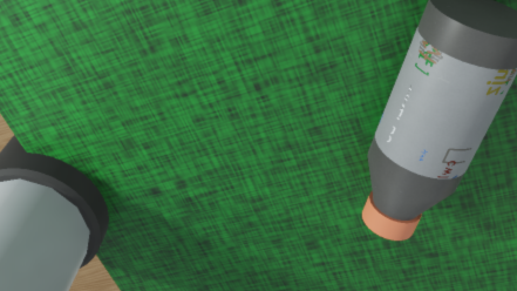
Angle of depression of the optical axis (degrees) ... 55
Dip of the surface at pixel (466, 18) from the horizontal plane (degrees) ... 90
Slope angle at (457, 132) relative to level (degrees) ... 10
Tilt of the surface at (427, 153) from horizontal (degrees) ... 11
